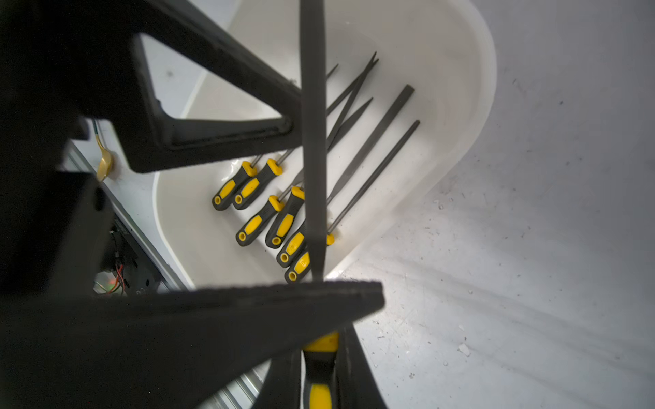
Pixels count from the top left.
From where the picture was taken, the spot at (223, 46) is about 0.067 meters away.
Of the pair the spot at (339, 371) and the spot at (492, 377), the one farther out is the spot at (492, 377).
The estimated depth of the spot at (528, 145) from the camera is 0.150 meters.
